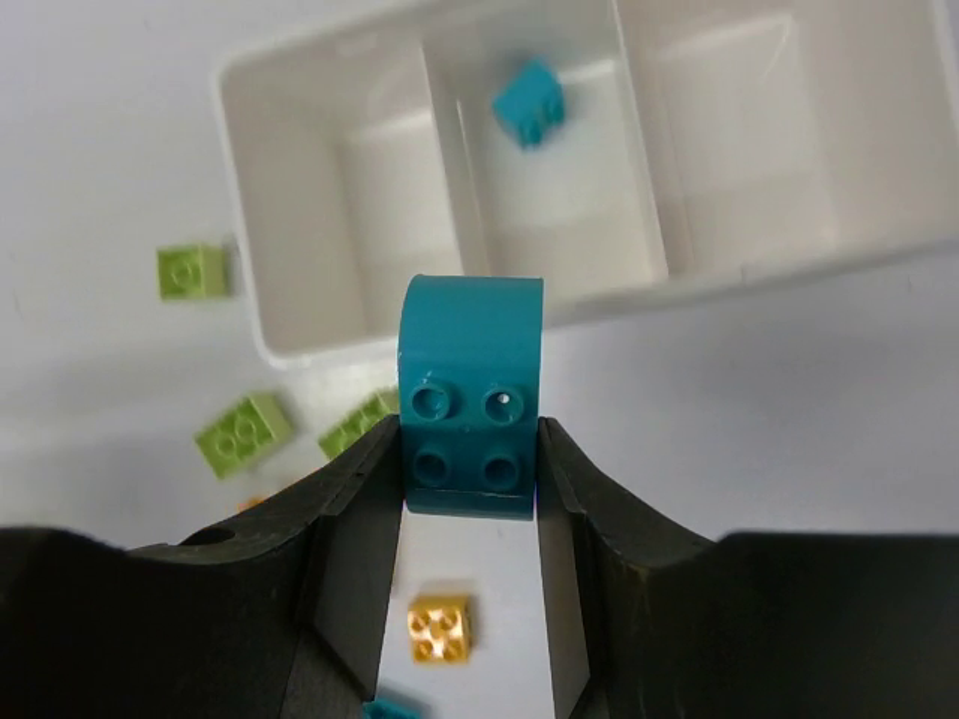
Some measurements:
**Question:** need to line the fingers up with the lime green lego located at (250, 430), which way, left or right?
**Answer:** Left

